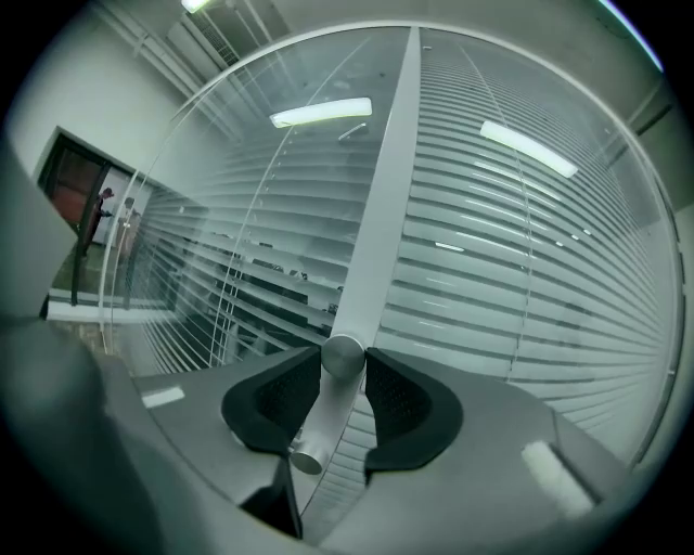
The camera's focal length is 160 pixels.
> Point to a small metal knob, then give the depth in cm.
(334,357), 11 cm
